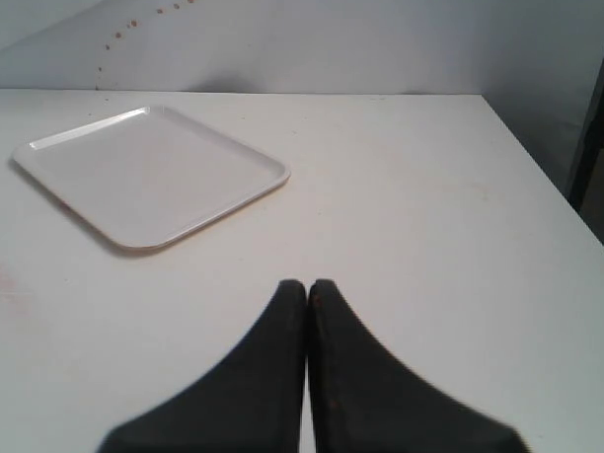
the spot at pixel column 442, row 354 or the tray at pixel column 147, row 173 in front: The spot at pixel column 442, row 354
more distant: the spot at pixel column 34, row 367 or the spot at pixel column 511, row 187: The spot at pixel column 511, row 187
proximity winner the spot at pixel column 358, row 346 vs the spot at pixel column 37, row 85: The spot at pixel column 358, row 346
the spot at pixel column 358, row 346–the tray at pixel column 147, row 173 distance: 47.2 cm
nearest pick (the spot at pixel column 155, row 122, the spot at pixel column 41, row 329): The spot at pixel column 41, row 329
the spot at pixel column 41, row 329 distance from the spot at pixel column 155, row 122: 34.2 cm
